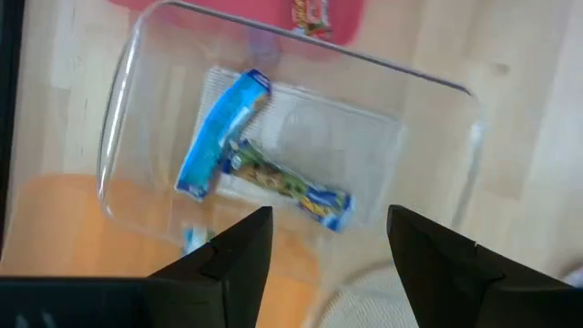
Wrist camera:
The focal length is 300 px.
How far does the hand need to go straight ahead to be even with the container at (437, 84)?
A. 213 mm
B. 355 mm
A
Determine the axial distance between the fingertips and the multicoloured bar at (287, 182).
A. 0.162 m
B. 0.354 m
A
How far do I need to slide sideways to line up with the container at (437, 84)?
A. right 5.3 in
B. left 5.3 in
A
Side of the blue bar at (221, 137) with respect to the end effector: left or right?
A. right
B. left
B
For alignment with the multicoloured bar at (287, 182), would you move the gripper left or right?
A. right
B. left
B
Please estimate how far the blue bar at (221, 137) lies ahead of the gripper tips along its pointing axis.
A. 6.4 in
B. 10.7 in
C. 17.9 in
A
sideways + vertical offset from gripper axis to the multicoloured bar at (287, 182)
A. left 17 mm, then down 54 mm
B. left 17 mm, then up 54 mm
A
